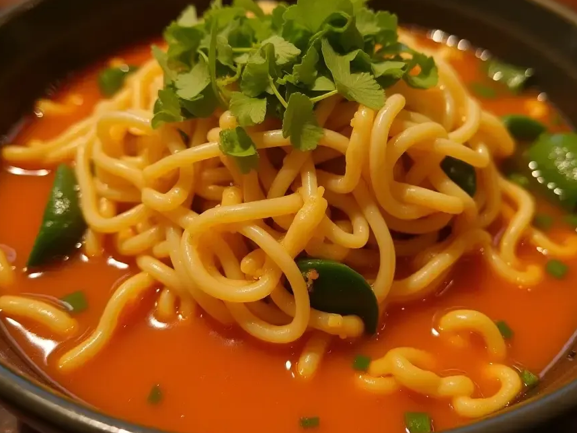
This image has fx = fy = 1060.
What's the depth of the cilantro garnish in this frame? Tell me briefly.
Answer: The depth is 24.3 cm.
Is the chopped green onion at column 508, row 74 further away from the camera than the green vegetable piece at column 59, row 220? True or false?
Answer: True
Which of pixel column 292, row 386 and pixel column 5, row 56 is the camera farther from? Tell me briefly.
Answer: I think pixel column 5, row 56.
